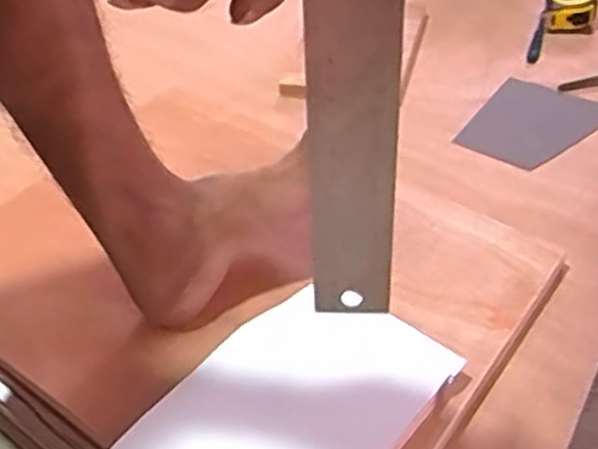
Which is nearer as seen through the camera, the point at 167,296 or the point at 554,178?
the point at 167,296

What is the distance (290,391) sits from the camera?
54.6 cm

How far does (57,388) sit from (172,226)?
0.160m

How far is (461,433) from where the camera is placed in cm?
55.1

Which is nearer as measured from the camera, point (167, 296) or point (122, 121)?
point (122, 121)

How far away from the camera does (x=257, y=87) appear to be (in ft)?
2.934

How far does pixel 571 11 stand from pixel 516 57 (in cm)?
9.2

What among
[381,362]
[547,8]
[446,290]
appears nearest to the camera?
[381,362]

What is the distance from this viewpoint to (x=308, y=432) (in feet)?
1.715

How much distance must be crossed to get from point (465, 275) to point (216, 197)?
0.224 m

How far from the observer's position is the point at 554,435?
1.797 ft

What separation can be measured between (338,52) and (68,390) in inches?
15.09

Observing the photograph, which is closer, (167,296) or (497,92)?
(167,296)

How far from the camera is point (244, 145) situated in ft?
2.616

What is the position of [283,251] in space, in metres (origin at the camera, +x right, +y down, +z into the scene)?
(-0.014, 0.024, 0.669)

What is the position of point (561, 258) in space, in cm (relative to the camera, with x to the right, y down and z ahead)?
(22.9, 3.0, 64.0)

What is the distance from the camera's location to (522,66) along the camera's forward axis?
2.893 feet

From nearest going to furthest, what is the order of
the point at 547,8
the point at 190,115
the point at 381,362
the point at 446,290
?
the point at 381,362 → the point at 446,290 → the point at 190,115 → the point at 547,8

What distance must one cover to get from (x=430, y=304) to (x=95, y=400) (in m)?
0.279

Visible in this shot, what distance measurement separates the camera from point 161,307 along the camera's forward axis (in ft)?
1.993

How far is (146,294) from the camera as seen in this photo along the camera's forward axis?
60.0 centimetres

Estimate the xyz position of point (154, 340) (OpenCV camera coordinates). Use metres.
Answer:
(-0.119, 0.095, 0.614)

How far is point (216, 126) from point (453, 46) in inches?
13.07
